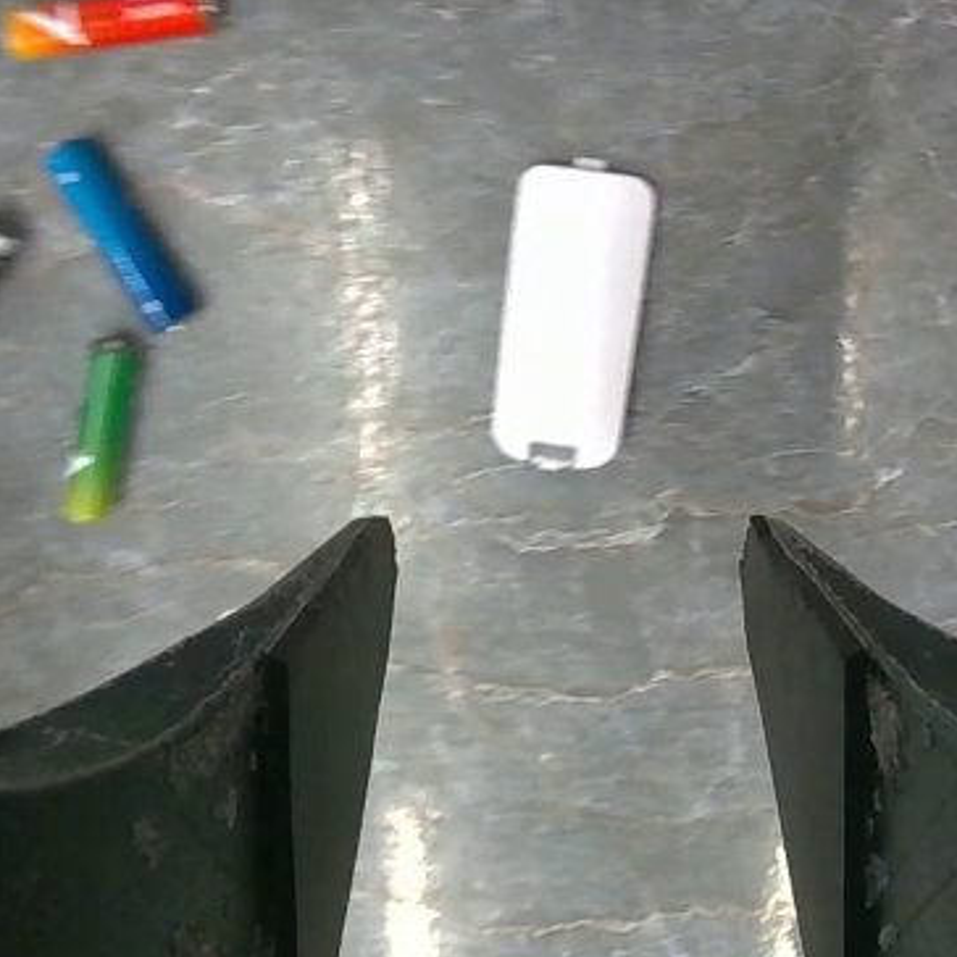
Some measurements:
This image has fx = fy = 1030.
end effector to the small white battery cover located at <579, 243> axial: 3.1 inches
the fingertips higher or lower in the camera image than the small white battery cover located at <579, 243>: lower
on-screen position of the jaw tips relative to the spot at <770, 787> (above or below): above
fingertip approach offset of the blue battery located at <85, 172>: 3.7 inches
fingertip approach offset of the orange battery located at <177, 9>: 4.2 inches
